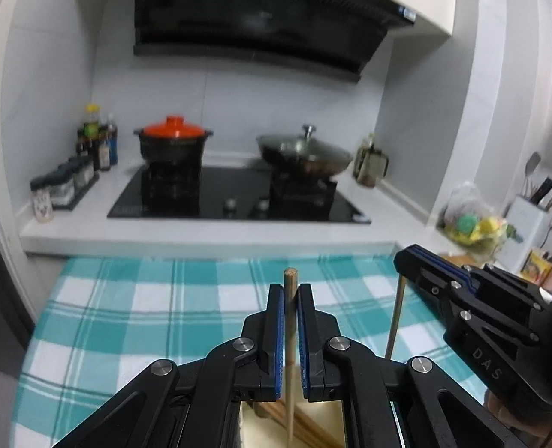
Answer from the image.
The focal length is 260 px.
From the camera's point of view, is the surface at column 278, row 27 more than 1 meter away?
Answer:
no
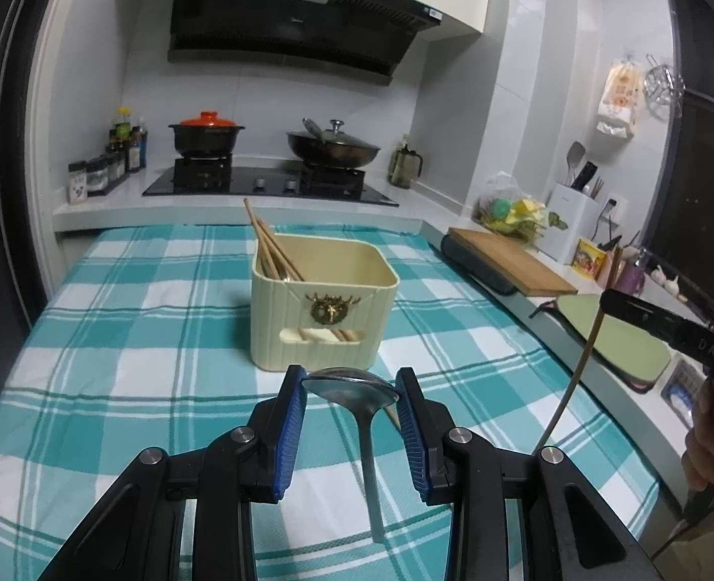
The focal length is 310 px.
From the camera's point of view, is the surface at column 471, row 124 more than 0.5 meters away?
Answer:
yes
